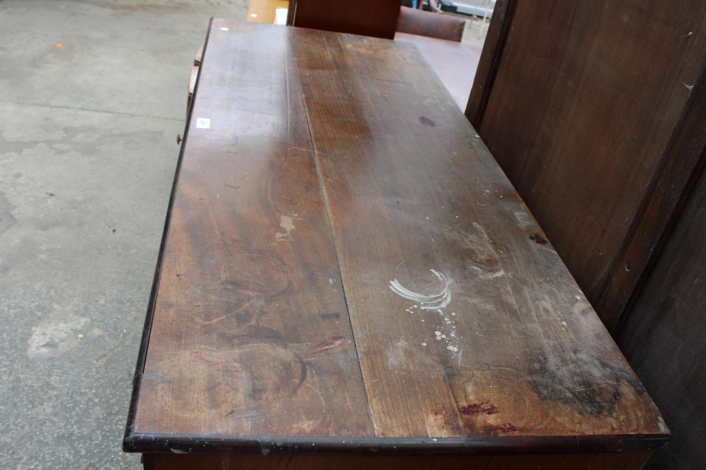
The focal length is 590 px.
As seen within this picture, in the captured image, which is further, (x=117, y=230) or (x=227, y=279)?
(x=117, y=230)

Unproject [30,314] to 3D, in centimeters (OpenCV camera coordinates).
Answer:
(-102, 25, 190)

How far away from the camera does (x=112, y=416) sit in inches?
63.9

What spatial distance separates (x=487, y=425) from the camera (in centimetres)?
81

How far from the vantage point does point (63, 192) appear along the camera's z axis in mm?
2543

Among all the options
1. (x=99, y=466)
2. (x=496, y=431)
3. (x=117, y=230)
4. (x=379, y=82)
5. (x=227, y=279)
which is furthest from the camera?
(x=117, y=230)

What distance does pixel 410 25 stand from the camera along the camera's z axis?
3.90m

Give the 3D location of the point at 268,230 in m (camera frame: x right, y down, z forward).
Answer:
(-0.16, -0.01, 1.12)

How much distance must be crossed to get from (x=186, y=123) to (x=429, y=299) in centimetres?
82

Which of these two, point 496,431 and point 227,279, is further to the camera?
point 227,279

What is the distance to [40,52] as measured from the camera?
3.93 meters

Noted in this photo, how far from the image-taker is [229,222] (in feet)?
3.65

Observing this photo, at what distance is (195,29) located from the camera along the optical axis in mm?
4983

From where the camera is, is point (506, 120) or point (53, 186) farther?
point (53, 186)

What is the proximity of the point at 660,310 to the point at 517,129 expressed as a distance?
27.7 inches

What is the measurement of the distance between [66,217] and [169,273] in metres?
1.66

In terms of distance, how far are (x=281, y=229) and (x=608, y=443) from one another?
0.65m

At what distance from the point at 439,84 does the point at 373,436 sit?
1431mm

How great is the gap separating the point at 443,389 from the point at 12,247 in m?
1.90

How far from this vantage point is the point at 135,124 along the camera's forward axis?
3.24m

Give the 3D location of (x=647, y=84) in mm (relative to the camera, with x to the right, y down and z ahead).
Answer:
(548, -281, 1092)

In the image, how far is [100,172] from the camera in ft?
8.97

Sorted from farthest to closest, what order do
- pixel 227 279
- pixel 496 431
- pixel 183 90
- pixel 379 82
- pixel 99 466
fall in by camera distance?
pixel 183 90 → pixel 379 82 → pixel 99 466 → pixel 227 279 → pixel 496 431
